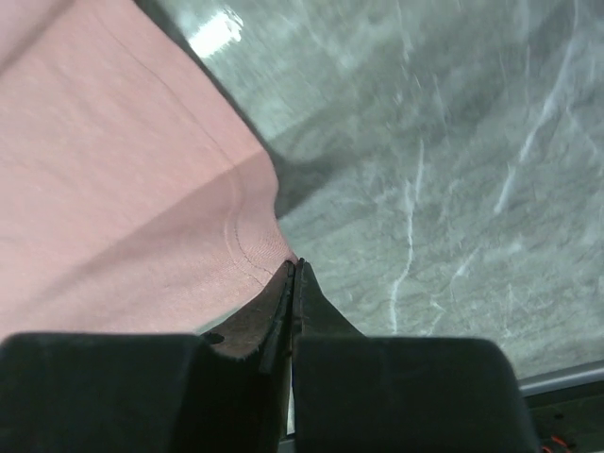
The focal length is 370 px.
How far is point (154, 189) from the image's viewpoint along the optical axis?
20.5 centimetres

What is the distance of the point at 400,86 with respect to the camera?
0.165 metres

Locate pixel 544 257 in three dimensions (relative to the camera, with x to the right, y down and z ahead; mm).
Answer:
(130, 18, 203)

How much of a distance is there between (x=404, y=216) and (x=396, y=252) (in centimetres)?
2.4

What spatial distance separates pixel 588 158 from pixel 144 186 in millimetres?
225

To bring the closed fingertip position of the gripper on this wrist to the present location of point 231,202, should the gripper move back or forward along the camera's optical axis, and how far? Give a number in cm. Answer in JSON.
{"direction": "forward", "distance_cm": 5.5}

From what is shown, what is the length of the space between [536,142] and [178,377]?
0.190 metres

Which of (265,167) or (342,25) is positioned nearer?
(342,25)

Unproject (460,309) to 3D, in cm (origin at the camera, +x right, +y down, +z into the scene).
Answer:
(9.3, 5.2, 22.9)

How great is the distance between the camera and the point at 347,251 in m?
0.215

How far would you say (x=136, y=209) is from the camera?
0.699ft

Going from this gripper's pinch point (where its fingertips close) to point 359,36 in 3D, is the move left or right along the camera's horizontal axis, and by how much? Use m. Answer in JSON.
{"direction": "right", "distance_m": 0.026}

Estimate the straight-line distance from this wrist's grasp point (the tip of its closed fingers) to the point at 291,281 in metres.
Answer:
0.029

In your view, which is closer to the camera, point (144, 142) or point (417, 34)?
point (417, 34)

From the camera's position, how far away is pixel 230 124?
18.1 centimetres

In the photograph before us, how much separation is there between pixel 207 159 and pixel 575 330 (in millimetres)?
244

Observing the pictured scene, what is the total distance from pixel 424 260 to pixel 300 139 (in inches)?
3.90

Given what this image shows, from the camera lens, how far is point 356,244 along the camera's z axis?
212mm

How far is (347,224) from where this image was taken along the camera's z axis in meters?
0.205

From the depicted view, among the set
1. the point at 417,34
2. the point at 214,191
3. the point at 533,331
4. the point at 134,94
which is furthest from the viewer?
the point at 533,331

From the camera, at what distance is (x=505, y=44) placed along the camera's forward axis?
152 millimetres

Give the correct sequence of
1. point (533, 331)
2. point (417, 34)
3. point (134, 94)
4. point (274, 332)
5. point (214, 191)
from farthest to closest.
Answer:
point (533, 331), point (214, 191), point (134, 94), point (417, 34), point (274, 332)

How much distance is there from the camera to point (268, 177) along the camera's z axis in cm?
19.5

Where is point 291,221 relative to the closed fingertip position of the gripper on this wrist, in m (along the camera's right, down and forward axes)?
(-0.005, -0.020, 0.059)

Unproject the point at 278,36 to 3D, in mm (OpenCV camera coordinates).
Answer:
(-13, -81, 159)

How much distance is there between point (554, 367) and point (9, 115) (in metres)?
0.360

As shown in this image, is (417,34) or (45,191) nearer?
(417,34)
